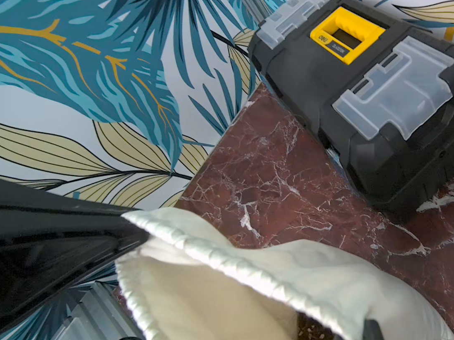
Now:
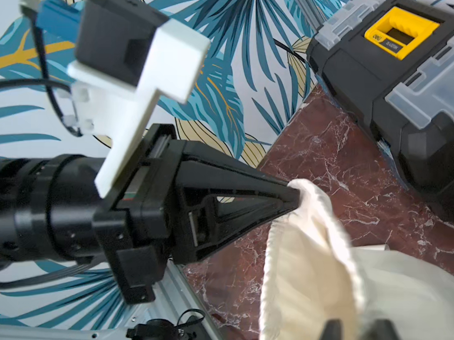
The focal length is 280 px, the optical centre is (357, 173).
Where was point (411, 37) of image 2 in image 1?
[358, 41]
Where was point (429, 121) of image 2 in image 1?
[376, 131]
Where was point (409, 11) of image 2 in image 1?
[355, 12]
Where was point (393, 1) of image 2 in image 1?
[338, 0]
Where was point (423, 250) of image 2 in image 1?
[375, 253]
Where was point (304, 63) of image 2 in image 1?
[247, 57]
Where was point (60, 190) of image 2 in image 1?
moved
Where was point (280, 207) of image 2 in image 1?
moved
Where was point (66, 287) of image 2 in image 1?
out of view
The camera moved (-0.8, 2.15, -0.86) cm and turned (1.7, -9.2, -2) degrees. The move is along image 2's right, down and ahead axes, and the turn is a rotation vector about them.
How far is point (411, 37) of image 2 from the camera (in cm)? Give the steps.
Match in image 1: (358, 41)
Lens distortion: small, but non-square pixels can throw off triangulation
Depth by eye: about 42.6 cm
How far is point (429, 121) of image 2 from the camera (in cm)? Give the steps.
Match in image 1: (376, 131)
Lens distortion: small
Corrected for the turn = (376, 131) rotated by (-1.7, 9.2, 2) degrees = (423, 140)
Disparity in y = 140 - 121 = 19 px
Pixels from centre = 140 - 173 = -33 px
Depth = (focal length * move down - pixels from centre * move ahead) / disparity = (280 * 2.15 - (-33) * (-0.86)) / 19 = (602 - 28.38) / 19 = 573.62 / 19 = 30.2 cm
